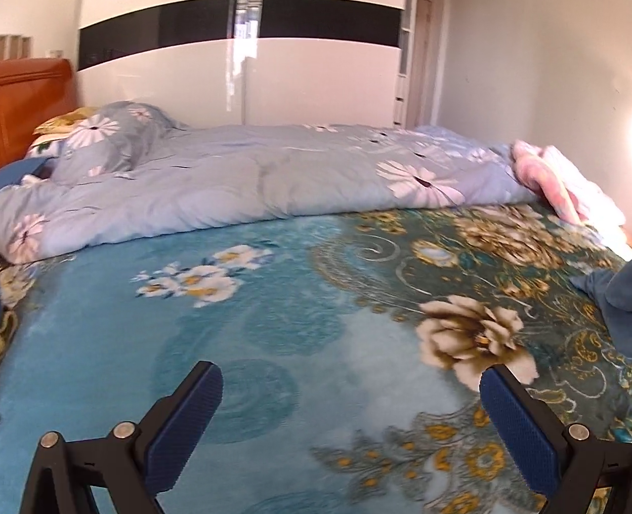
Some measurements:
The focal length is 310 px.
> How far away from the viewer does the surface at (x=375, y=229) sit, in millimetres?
572 mm
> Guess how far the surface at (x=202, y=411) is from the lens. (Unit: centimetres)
9.0 cm
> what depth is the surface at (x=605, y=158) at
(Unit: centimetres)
129.2 cm
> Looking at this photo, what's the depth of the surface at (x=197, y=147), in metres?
1.058 m
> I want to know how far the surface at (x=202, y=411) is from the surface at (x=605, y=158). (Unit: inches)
93.3 in
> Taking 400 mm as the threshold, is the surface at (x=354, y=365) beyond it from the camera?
No
